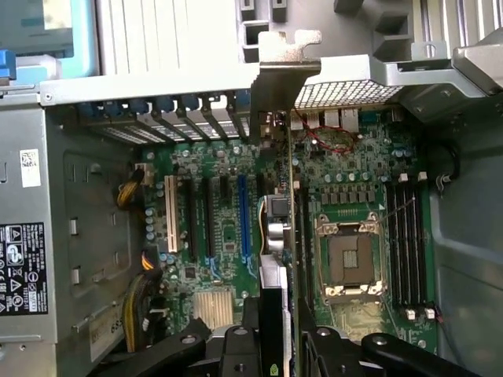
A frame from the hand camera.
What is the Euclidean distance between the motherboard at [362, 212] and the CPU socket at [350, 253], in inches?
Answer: ~1.9 inches
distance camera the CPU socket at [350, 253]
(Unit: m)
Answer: 0.344 meters or so.
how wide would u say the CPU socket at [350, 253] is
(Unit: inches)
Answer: Roughly 3.0 inches.
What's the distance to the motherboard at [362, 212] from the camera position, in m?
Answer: It's 0.345 meters away.
